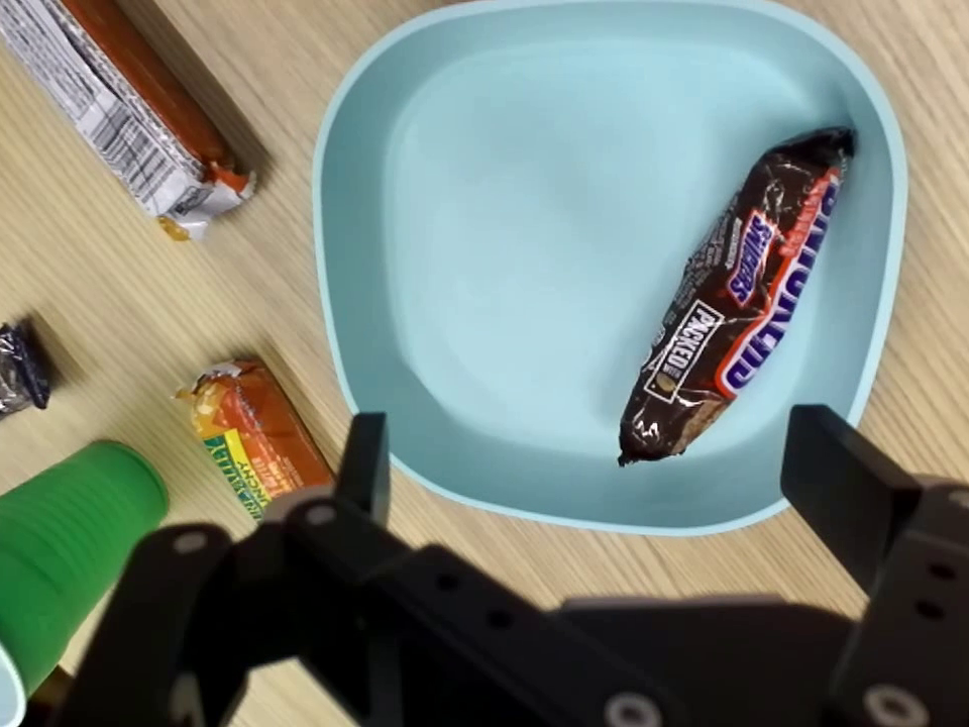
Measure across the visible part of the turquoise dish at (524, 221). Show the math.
Real span ≈ 18.6 cm
Opposite edges: (317, 268), (898, 268)
Span in pixels = 898 − 317 = 581 px
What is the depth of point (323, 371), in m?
0.328
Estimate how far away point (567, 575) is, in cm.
33.9
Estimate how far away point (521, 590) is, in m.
0.351
